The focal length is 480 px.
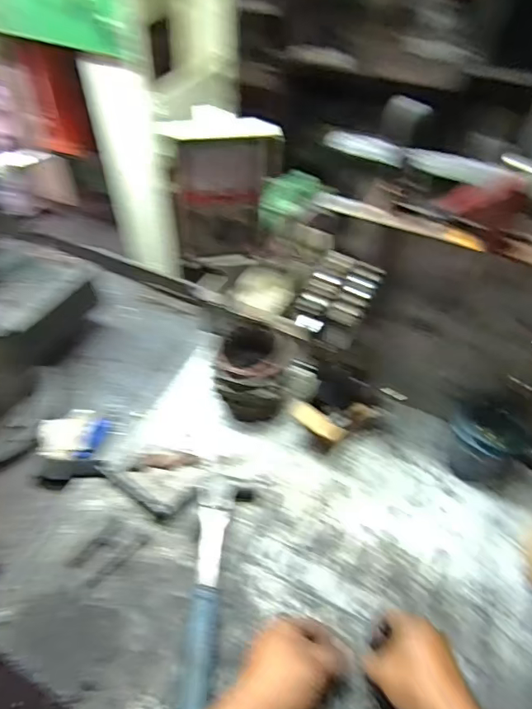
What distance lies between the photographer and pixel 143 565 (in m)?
0.62

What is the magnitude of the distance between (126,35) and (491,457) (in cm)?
86.5

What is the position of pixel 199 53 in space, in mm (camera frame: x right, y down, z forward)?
(-139, -619, 1007)

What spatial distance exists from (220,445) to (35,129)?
3.287 feet

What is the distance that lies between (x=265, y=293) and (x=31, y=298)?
47.9 centimetres

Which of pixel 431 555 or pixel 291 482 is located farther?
pixel 291 482

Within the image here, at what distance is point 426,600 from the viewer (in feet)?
1.96

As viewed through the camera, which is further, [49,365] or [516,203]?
[49,365]

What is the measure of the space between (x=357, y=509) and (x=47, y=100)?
116.3cm

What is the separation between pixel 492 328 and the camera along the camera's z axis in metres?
0.61

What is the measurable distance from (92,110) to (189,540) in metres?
0.82

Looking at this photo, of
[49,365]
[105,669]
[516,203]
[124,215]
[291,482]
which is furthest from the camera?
[124,215]

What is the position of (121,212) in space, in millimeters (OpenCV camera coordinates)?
(-323, -316, 1070)

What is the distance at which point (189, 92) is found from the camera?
943mm

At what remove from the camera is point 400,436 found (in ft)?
2.48

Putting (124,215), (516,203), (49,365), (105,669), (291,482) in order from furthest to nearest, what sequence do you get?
1. (124,215)
2. (49,365)
3. (291,482)
4. (105,669)
5. (516,203)

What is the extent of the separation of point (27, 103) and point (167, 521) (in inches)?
43.15

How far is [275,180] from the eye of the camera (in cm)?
99.7

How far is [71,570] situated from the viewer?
0.61m

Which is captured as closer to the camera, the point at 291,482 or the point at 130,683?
the point at 130,683

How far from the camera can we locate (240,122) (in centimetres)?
54.5

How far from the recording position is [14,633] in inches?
22.50

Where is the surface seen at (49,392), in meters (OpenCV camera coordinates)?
(-0.374, 0.066, 0.808)
